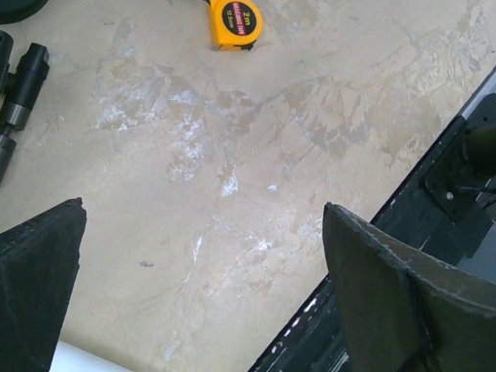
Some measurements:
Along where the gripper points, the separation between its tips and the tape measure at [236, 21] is 31 centimetres.
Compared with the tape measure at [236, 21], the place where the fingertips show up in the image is lower.
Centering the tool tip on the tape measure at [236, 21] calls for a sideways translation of 2 centimetres right.
